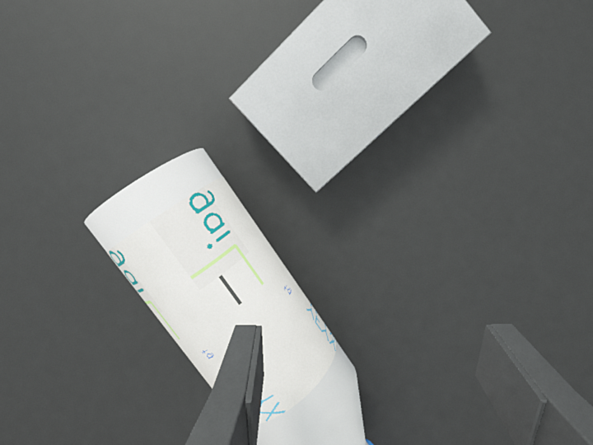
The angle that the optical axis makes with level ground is 77°.
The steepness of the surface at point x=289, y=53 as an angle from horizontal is 0°.
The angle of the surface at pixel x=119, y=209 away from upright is 86°.
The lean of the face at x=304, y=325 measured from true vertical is 26°.
